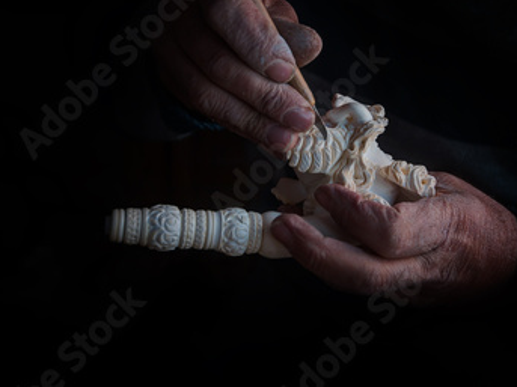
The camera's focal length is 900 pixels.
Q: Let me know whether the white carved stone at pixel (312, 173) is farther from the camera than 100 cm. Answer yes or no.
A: No.
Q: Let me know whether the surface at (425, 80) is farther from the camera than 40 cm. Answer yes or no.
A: Yes.
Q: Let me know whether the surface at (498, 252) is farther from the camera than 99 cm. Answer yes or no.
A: No.
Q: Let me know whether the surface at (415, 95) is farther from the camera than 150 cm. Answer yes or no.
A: No.
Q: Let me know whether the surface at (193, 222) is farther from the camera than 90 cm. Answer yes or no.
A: No.
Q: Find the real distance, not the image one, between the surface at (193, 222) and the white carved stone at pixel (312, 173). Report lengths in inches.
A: 3.0
